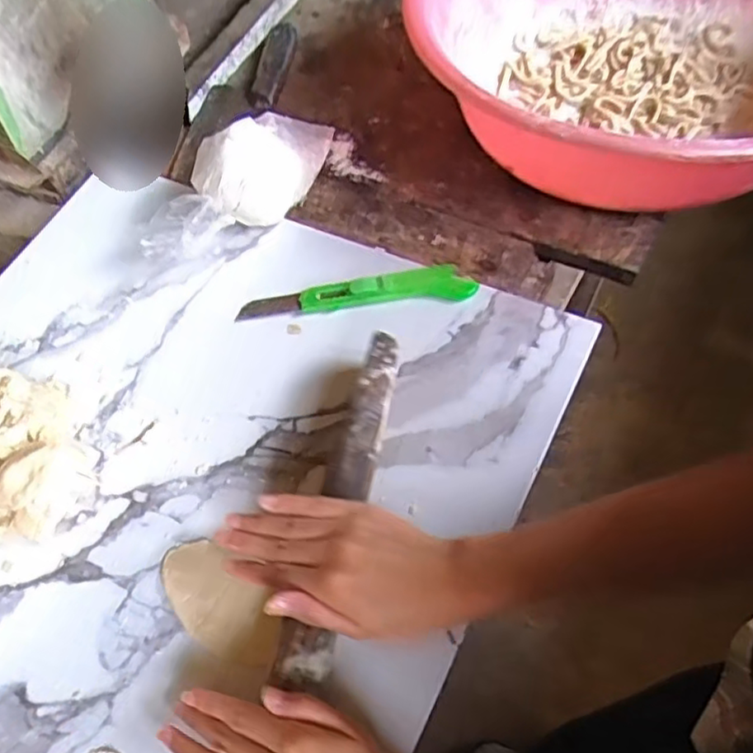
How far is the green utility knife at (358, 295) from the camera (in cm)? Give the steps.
Opposite edges: (242, 306), (478, 285)
Physical size parallel to the image plane: about 19.5 cm
Size in the image = sqrt((478 - 242)^2 + (306 - 285)^2) = 237 px
Focal length: about 640 px
Depth = focal length * physical size / size in the image = 640 * 19.5 / 237 = 52.7 cm
